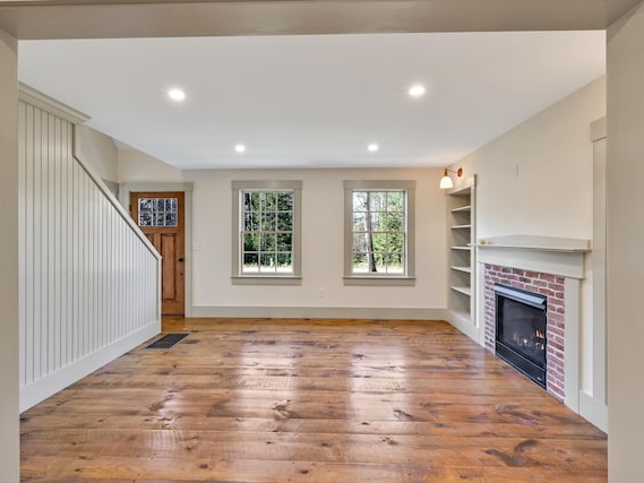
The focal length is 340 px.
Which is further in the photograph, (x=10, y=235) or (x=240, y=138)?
(x=240, y=138)

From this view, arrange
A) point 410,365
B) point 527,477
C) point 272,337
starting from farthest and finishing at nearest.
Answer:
point 272,337 → point 410,365 → point 527,477

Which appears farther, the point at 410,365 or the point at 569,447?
the point at 410,365

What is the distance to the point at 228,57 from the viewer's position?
2.03 meters

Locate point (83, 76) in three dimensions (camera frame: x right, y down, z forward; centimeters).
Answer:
(-160, -111, 227)

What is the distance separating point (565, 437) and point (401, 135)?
285cm

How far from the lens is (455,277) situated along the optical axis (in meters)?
5.25

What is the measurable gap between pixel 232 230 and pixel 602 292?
15.3ft

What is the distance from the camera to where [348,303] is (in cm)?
546

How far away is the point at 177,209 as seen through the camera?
5.65m

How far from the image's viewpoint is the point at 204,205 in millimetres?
5519

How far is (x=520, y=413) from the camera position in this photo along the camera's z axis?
2524 millimetres

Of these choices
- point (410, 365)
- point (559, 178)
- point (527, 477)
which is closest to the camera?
point (527, 477)

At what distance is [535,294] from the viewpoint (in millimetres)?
3073

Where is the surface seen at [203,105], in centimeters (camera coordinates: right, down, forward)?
(-97, -111, 278)

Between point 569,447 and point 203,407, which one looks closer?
point 569,447

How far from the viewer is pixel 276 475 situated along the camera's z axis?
6.05 ft

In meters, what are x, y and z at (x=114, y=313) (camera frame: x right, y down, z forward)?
(-2.21, 0.77, 3.62)

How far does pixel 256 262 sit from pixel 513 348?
378 centimetres

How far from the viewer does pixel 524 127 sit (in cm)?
324

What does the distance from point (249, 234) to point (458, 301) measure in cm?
345

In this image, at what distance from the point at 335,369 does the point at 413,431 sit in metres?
1.17

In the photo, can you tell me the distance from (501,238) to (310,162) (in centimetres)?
270
